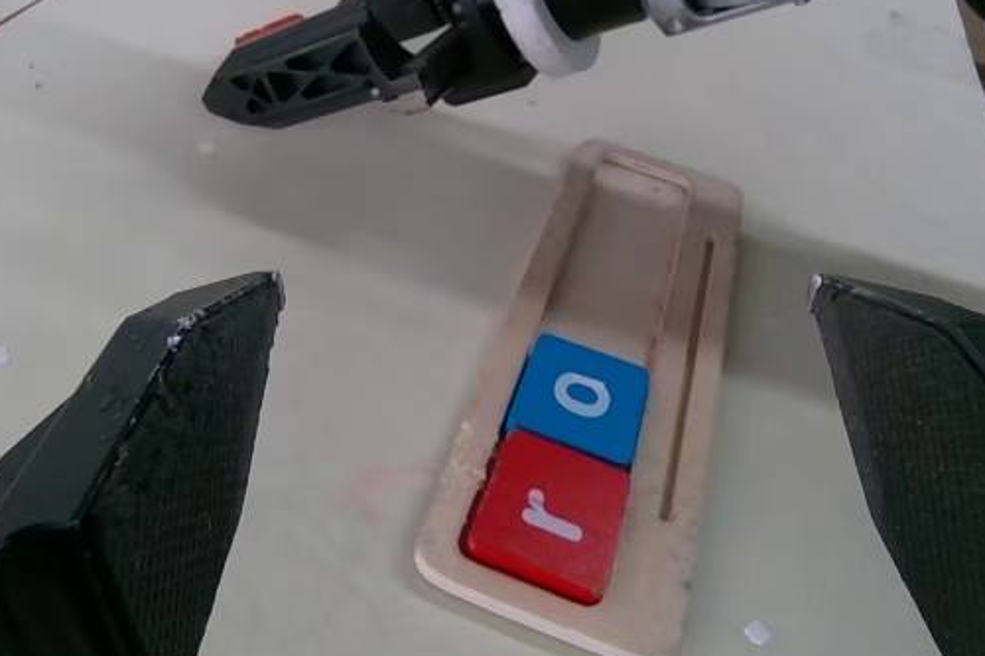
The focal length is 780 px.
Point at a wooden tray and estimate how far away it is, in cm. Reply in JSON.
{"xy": [627, 339], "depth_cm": 21.9}
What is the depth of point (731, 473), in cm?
19.6
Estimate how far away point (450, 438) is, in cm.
19.1
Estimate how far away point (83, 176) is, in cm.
22.7
